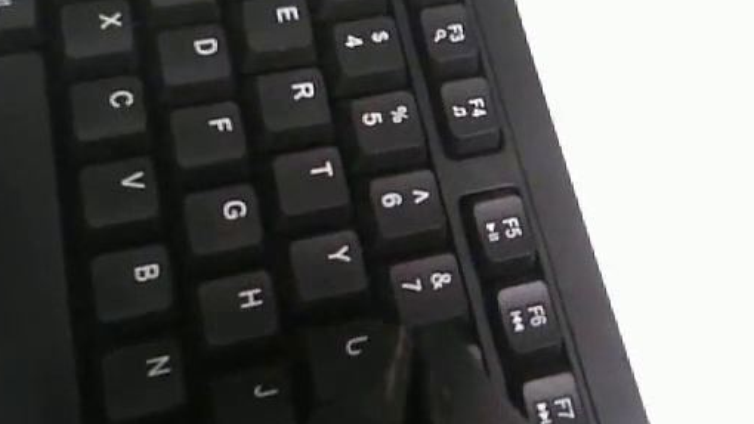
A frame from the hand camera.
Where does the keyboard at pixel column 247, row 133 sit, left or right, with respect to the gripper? left
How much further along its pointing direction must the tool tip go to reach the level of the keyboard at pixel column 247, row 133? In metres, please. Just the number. 0.053
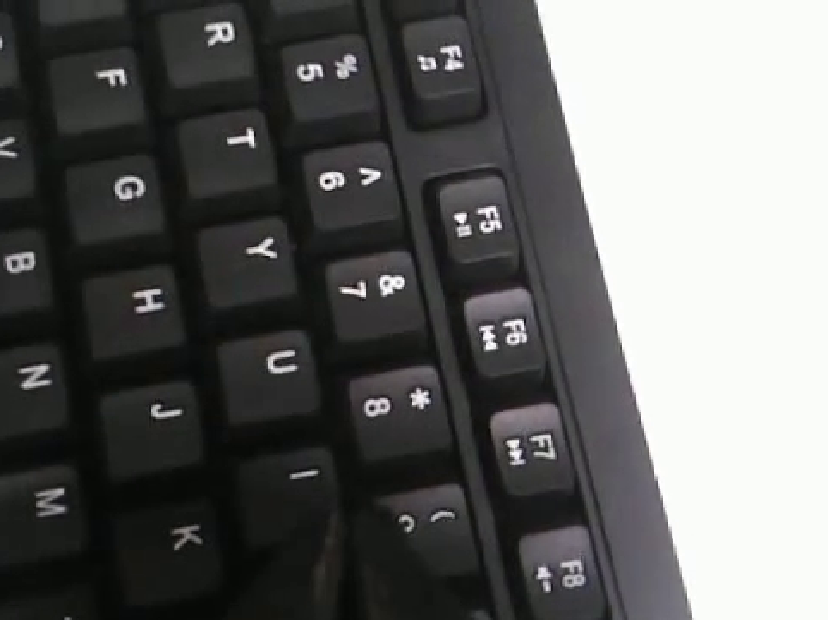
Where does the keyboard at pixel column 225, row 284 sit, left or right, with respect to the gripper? left
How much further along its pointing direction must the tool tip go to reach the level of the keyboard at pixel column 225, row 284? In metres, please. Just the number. 0.031
